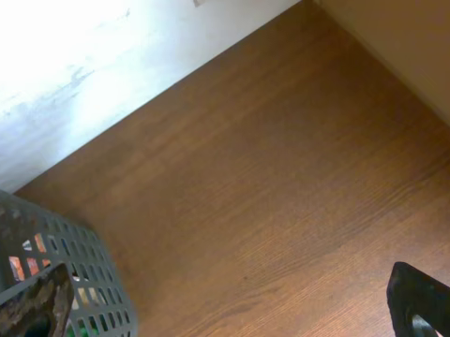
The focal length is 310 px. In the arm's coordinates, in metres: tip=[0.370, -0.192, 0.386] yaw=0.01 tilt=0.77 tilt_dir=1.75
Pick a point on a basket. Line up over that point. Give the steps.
Basket: at (3, 238)
Spot straight below the gripper: (275, 274)
Error right in the picture ≈ -0.247 m
Error up in the picture ≈ 0.028 m
Picture right, in the arm's axes = (cos(yaw), sin(yaw)) = (cos(0.01), sin(0.01)) = (1.000, 0.010)
Picture up, in the arm's axes = (-sin(yaw), cos(yaw)) = (-0.010, 1.000)
Move = error right × picture right + error up × picture up = -0.247 × (1.000, 0.010) + 0.028 × (-0.010, 1.000) = (-0.247, 0.026) m
Target = tip + move = (0.370, -0.192) + (-0.247, 0.026) = (0.123, -0.166) m
Length of the move = √((-0.247)² + 0.026²) = 0.248 m
Lined up already (within 0.02 m)? 0.248 ≥ 0.02, so no
